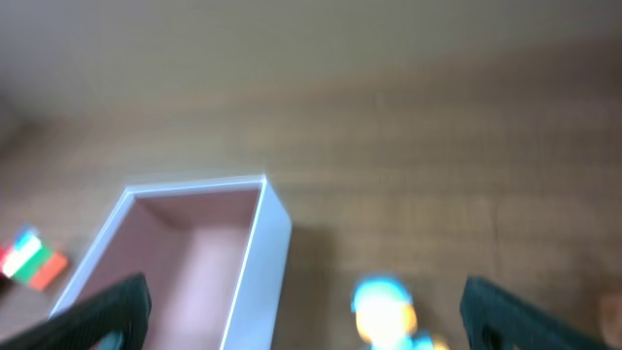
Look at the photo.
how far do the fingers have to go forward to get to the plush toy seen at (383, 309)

11.8 cm.

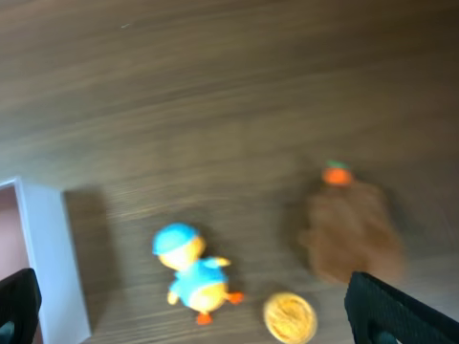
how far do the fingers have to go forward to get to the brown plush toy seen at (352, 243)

16.3 cm.

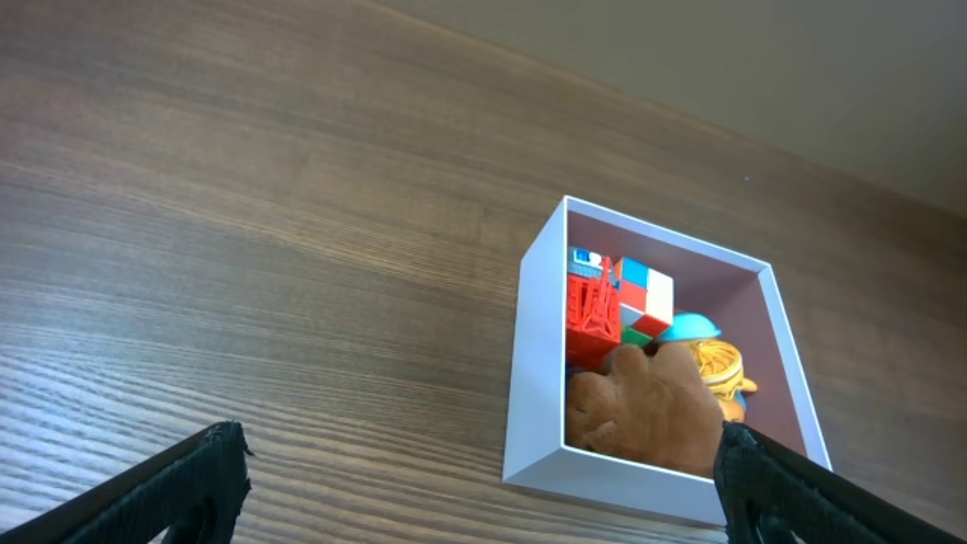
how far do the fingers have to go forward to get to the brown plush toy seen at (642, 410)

17.3 cm.

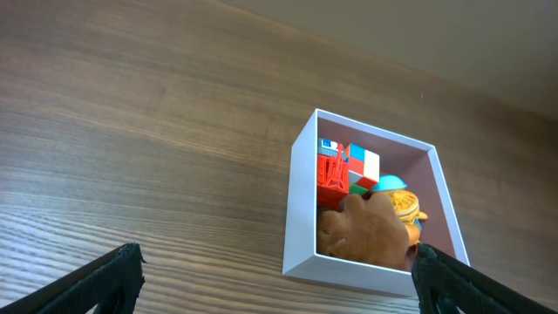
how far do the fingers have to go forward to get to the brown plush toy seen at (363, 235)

17.4 cm.

